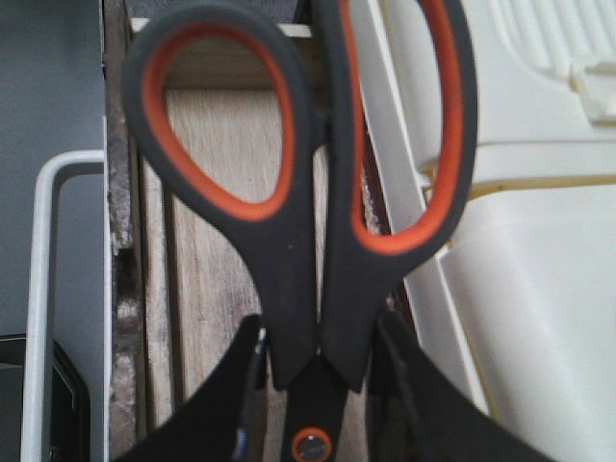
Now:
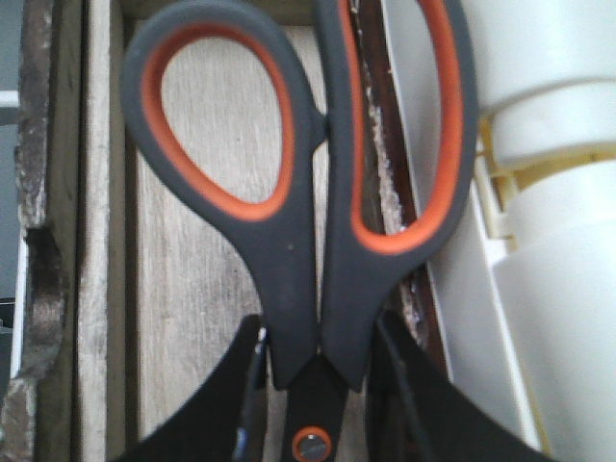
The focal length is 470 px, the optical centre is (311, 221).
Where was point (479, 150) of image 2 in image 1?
[427, 188]
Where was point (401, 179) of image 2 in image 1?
[379, 208]
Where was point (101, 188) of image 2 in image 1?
[157, 220]
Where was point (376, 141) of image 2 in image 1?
[360, 182]
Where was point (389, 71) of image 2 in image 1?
[367, 133]
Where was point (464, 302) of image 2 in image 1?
[422, 288]
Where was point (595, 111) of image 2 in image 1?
[492, 164]
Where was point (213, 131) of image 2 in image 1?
[230, 173]
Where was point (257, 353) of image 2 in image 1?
on the gripper
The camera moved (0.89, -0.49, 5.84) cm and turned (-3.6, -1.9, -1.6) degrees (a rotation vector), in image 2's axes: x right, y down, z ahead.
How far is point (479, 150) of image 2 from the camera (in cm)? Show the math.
Same point in image 1: (427, 188)
Lens distortion: small
Corrected for the turn = (427, 188) rotated by (3.6, 1.9, 1.6) degrees = (446, 161)
Parallax in x = 446 - 479 = -33 px
Pixels from centre = 446 - 311 = 135 px
Depth = (focal length × move right - pixels from centre × move ahead) / parallax = (470 × 0.89 - 135 × 5.84) / (-33) = (418.3 - 788.4) / (-33) = -370.1 / (-33) = 11.2 cm
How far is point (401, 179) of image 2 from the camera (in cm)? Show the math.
Same point in image 1: (379, 208)
Lens distortion: small
Corrected for the turn = (379, 208) rotated by (3.6, 1.9, 1.6) degrees = (396, 180)
Parallax in x = 396 - 401 = -5 px, too small to triangulate
Estimated depth ≈ 13.8 cm
